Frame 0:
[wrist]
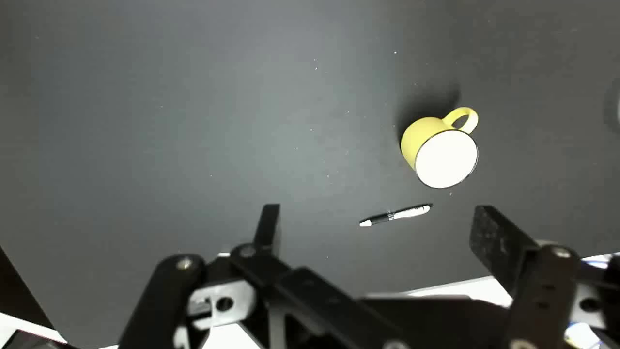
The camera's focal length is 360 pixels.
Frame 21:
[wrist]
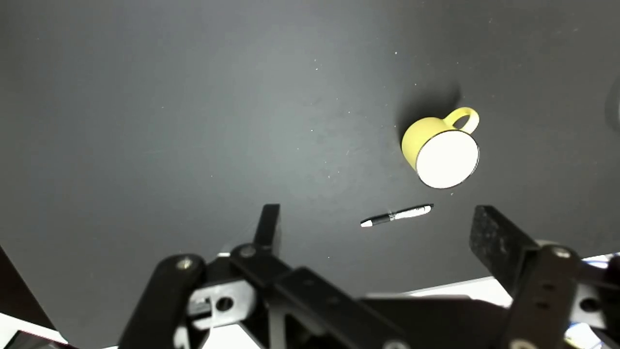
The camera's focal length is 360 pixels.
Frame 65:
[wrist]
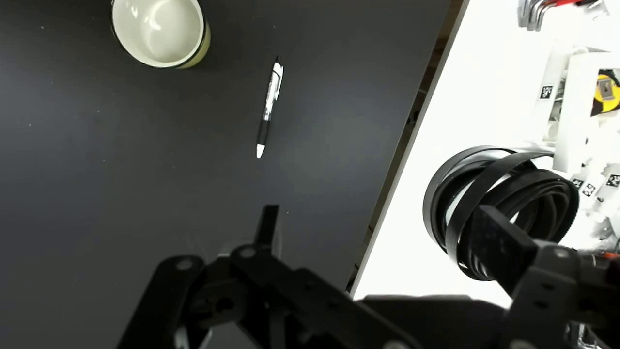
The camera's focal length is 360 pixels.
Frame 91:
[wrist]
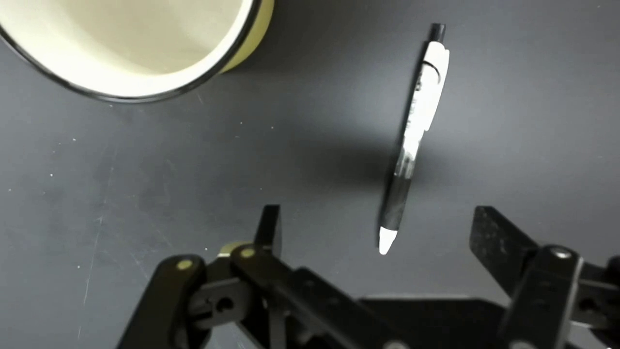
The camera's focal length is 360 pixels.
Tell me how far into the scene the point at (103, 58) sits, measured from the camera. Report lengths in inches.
5.1 in
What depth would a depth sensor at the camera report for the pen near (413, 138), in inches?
8.5 in
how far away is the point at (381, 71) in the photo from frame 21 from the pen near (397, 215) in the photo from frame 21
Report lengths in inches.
10.5 in
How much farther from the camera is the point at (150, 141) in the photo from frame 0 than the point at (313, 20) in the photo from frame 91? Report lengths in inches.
14.4 in
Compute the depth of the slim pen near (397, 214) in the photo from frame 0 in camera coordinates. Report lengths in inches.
26.1 in
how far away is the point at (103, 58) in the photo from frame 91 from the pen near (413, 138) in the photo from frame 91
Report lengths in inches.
6.4 in
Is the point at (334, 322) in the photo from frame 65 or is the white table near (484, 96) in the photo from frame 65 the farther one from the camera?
The white table near (484, 96) in the photo from frame 65
